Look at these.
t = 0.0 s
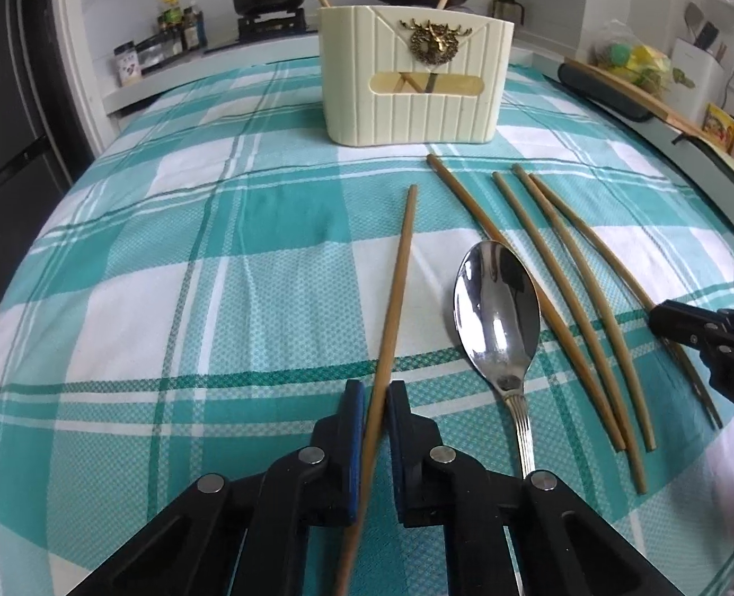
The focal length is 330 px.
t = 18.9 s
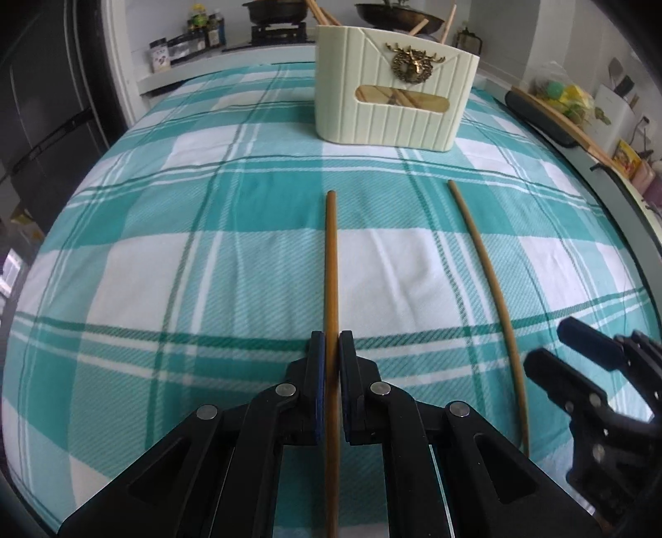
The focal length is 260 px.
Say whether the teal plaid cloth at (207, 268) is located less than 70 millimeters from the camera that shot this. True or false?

False

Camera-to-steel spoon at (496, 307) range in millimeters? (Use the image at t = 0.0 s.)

Around 129 millimeters.

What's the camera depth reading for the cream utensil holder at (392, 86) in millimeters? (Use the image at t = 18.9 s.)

Its depth is about 181 millimeters.

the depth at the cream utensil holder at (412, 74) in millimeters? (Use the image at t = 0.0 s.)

210 millimeters.

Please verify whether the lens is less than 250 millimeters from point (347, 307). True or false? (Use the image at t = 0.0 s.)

True

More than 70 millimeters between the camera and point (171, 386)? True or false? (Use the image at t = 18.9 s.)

True

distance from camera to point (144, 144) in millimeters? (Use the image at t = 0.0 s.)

About 317 millimeters.

